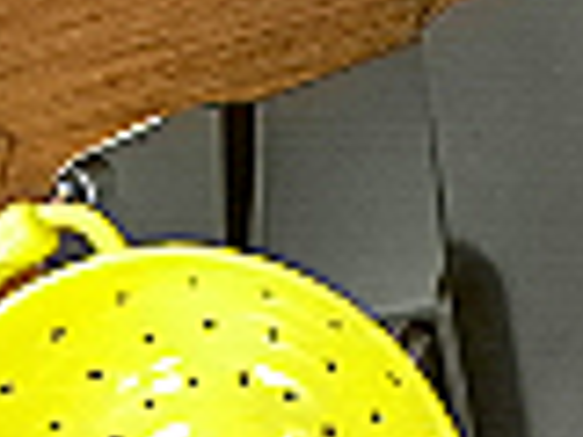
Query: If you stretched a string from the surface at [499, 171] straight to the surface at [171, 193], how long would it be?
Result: 0.298 m
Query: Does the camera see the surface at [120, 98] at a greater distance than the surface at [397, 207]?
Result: Yes
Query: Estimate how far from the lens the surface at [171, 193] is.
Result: 0.601 m
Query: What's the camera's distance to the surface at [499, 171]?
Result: 0.427 m
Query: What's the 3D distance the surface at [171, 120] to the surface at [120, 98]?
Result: 0.343 m
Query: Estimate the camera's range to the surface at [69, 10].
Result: 1.023 m
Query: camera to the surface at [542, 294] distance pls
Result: 0.389 m
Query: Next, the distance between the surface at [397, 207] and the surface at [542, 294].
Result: 0.146 m
